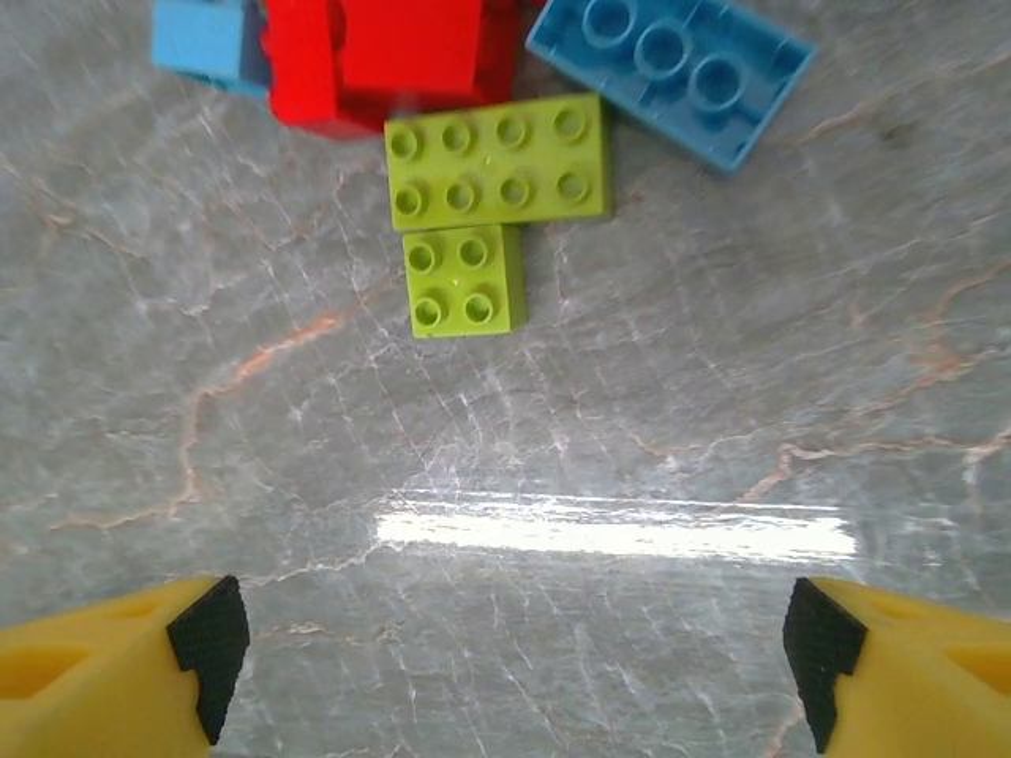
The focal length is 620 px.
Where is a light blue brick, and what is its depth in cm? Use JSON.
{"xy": [206, 40], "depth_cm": 17.8}
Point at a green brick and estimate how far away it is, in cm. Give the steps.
Location: (517, 161)
Opposite edges: (389, 174), (608, 153)
Size in the image = √((608 - 389)² + (174 - 153)²) = 220 px
Physical size ≈ 6.5 cm
Distance = focal length × physical size / size in the image = 620 × 6.5 / 220 = 18.3 cm
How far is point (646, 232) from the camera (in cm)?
18.3
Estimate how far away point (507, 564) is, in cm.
21.8
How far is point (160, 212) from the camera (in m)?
0.232
